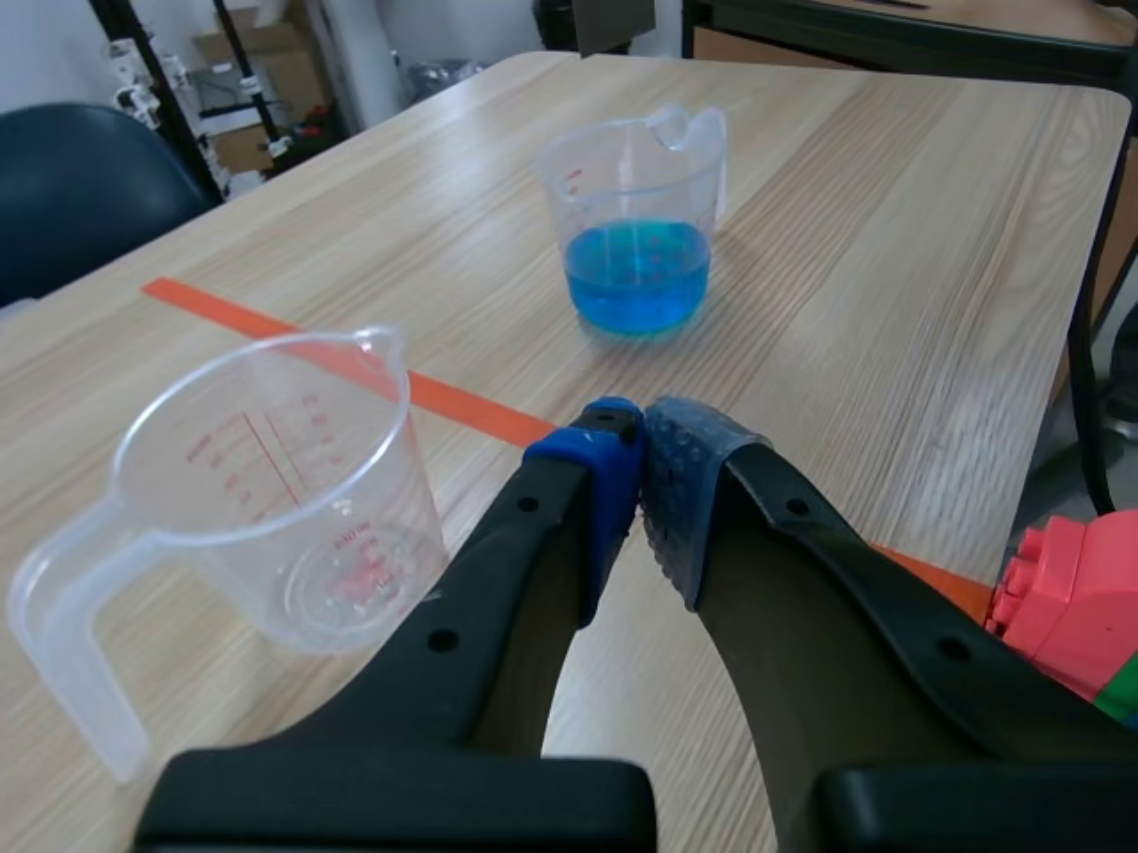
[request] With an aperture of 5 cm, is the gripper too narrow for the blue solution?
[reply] yes
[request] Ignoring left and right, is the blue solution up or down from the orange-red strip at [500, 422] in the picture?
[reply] up
